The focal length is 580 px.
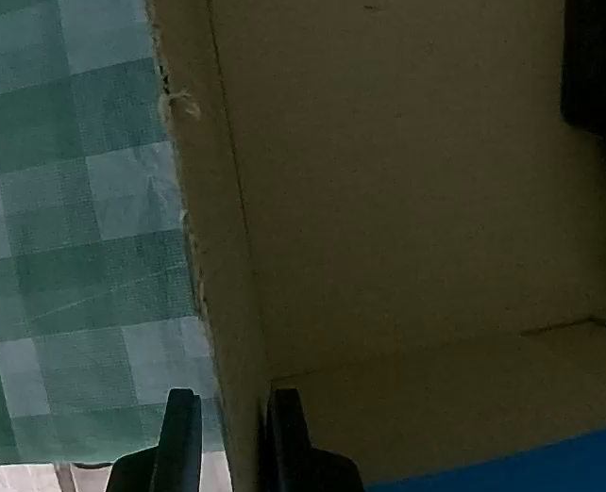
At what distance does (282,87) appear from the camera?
18.7 cm

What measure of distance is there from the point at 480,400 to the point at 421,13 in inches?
5.01

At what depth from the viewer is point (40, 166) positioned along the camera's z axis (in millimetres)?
185

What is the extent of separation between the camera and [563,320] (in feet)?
0.660

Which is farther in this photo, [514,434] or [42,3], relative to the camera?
[42,3]

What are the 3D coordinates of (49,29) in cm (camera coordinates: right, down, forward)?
(-8.7, -7.7, 18.0)

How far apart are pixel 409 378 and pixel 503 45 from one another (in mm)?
119

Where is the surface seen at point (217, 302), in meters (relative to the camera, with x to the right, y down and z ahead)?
(-0.013, 0.009, 0.088)

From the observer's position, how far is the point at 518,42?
19.1 centimetres

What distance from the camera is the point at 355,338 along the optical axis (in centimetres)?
19.7

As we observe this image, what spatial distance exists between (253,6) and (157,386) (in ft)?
0.446

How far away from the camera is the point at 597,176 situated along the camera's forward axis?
7.76 inches

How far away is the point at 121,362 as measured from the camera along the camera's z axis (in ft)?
0.635

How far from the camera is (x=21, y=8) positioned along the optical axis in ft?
0.584

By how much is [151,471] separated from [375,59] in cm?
14.9

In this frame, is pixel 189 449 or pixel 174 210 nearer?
pixel 189 449

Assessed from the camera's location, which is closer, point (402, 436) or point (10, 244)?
point (402, 436)
